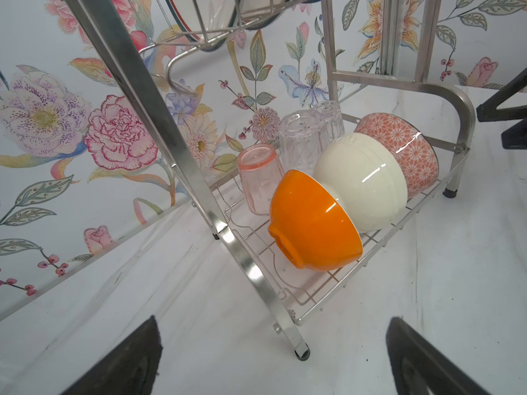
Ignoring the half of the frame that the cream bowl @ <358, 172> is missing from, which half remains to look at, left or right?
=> Right.
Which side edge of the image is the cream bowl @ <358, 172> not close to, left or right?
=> Left.
